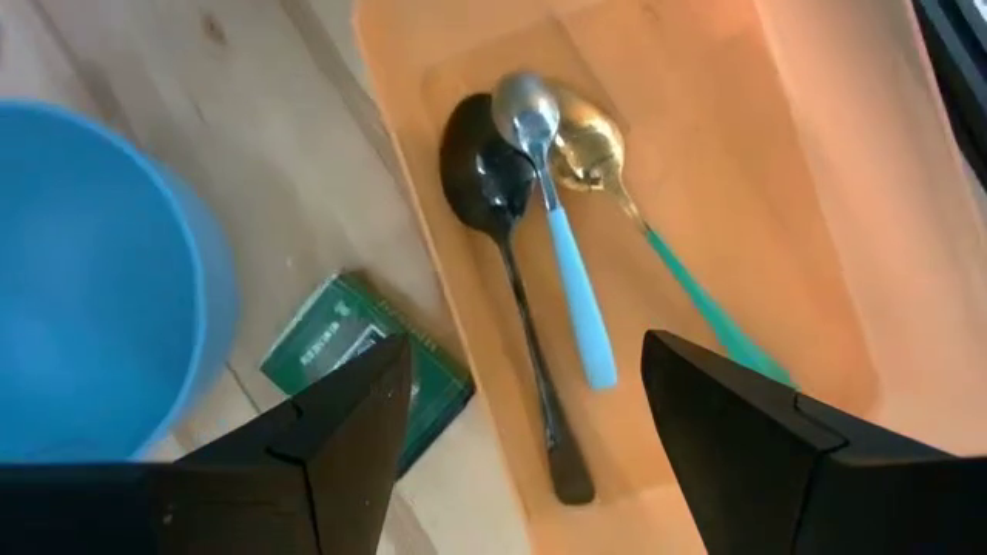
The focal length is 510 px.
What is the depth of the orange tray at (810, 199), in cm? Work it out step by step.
True span ≈ 24.7 cm
Edge pixels: (450, 303), (947, 128)
Span in pixels = sqrt((947 - 450)^2 + (303 - 128)^2) = 527 px
Distance = focal length * true span / span in pixels = 510 * 24.7 / 527 = 23.9 cm
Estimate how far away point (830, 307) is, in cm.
23.8
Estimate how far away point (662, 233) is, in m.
0.242
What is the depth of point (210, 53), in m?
0.250
